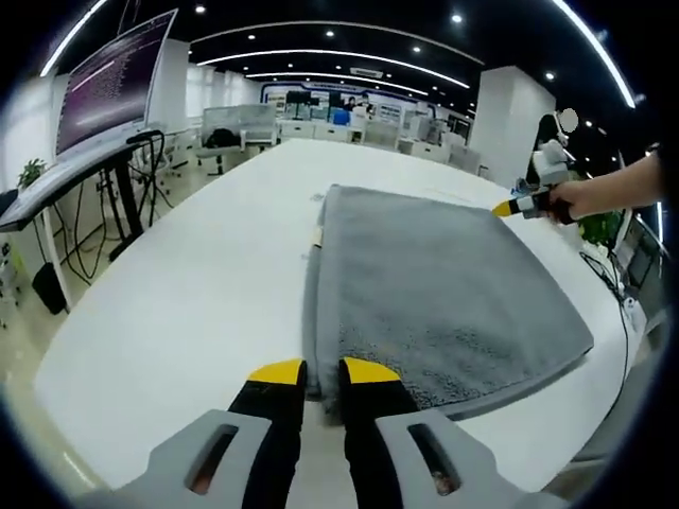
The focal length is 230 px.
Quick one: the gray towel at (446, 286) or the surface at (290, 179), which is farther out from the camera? surface at (290, 179)
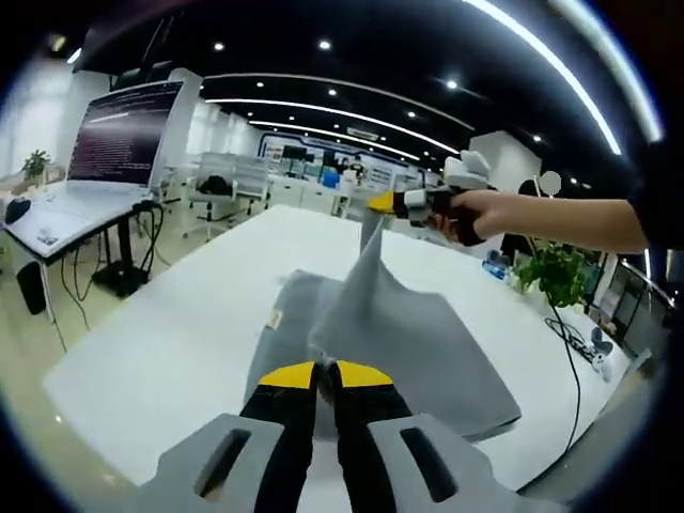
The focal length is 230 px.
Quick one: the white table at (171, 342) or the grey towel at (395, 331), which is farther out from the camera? grey towel
